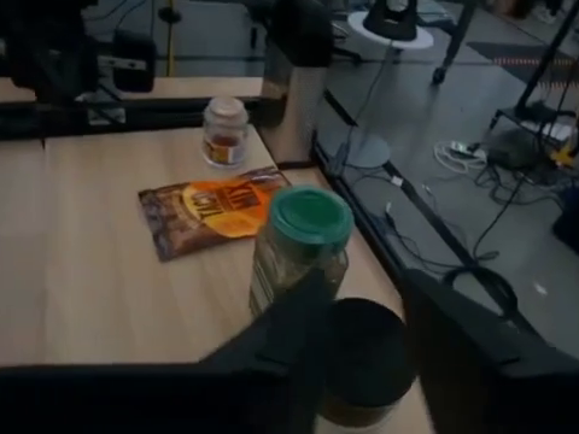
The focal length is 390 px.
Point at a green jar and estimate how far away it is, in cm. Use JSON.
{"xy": [302, 240], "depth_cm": 18.7}
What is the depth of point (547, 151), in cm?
227.6
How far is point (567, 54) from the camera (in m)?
2.948
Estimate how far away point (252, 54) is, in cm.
273.2
